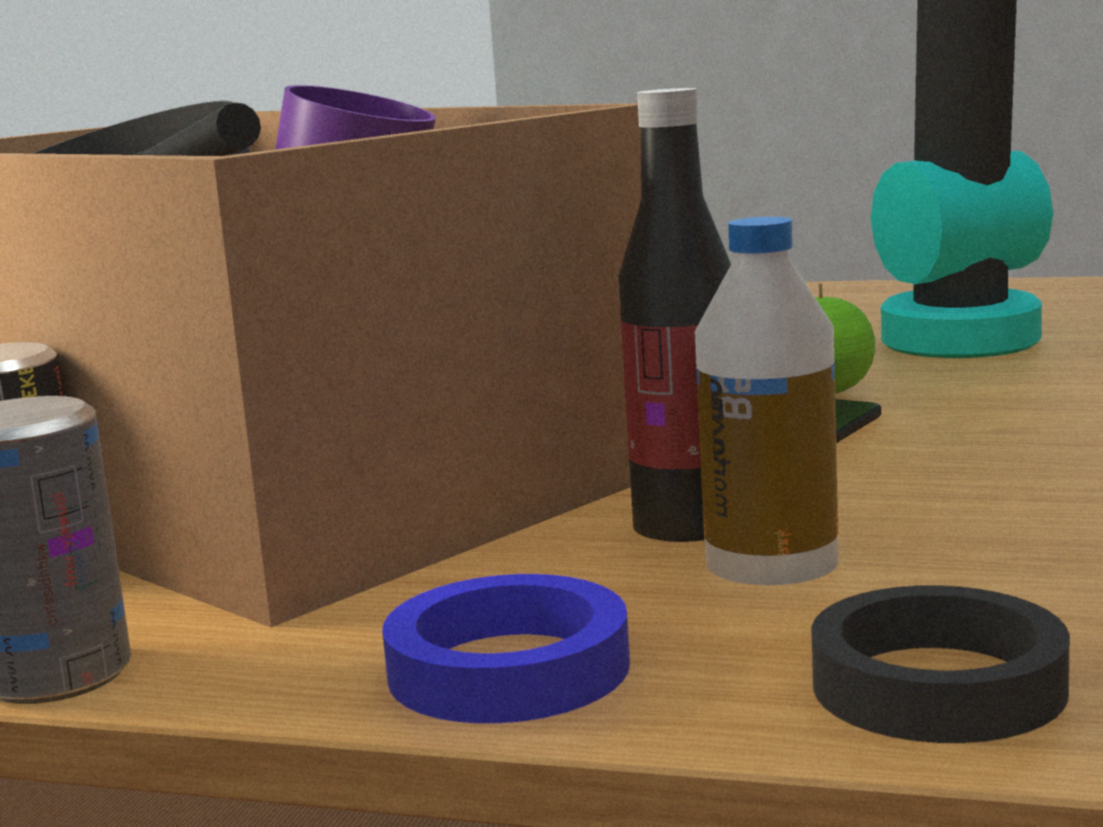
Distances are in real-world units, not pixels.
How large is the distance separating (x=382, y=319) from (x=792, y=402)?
203 mm

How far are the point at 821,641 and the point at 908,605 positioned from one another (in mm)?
61

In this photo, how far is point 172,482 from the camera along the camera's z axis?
75.3cm

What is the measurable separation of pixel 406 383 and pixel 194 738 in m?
0.22

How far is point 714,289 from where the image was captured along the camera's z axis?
76.8cm

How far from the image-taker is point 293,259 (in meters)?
0.70

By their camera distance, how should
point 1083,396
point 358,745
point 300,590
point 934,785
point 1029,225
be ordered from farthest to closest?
point 1029,225, point 1083,396, point 300,590, point 358,745, point 934,785

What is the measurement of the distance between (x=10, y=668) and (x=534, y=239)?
34.3 cm

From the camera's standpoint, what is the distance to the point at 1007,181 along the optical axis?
1.15 m

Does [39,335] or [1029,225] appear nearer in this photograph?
[39,335]

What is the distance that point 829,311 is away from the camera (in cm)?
104.8

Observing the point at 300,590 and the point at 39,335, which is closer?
the point at 300,590

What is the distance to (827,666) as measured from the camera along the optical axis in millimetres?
588

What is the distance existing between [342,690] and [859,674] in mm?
218

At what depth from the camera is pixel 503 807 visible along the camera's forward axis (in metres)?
0.58

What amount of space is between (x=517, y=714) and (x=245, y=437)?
0.19 metres

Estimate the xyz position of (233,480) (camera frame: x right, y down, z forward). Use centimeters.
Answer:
(-15.0, 3.1, 71.3)

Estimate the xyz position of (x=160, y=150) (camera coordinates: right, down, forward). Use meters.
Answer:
(-0.209, -0.141, 0.812)

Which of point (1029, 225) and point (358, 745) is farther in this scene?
point (1029, 225)

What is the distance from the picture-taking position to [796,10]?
504.1 centimetres

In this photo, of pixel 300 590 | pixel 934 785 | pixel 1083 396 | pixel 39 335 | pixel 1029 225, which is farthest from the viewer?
pixel 1029 225

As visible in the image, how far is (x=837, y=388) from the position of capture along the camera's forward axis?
1058 millimetres

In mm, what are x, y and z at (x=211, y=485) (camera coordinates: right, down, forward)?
(-163, 35, 727)
